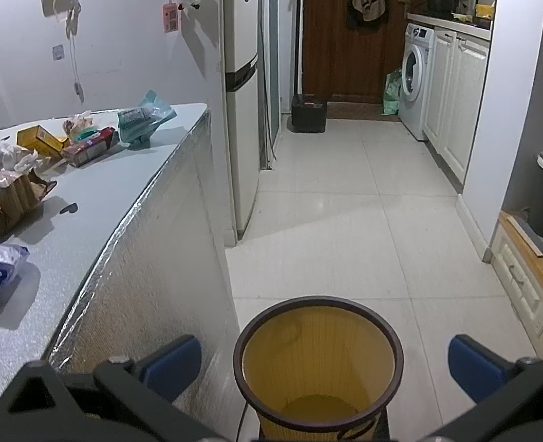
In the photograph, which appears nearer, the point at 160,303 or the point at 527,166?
the point at 160,303

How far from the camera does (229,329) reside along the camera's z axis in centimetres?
84.7

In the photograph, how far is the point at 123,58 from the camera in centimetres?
123.1

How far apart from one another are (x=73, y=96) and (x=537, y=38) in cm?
171.9

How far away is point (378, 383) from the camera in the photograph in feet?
1.897

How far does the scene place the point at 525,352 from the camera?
1024mm

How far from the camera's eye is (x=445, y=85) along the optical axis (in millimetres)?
1990

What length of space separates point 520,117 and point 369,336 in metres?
1.090

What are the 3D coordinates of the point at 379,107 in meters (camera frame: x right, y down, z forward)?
(0.942, -1.032, 3.238)

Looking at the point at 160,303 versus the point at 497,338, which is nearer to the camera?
the point at 160,303

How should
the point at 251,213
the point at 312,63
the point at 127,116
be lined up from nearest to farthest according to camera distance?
the point at 127,116 < the point at 251,213 < the point at 312,63

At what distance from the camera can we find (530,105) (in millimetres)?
1065

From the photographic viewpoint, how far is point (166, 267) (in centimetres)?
52.2

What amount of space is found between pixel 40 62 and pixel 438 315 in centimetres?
181.9

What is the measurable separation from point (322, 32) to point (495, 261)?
2452 millimetres

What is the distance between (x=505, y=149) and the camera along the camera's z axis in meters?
1.271

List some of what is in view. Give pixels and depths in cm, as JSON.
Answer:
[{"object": "yellow waste bin", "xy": [317, 363], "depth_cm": 68.5}, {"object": "dark wooden door", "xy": [344, 15], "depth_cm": 288.4}]

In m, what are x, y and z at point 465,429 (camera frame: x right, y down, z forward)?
(0.034, 0.038, 0.055)
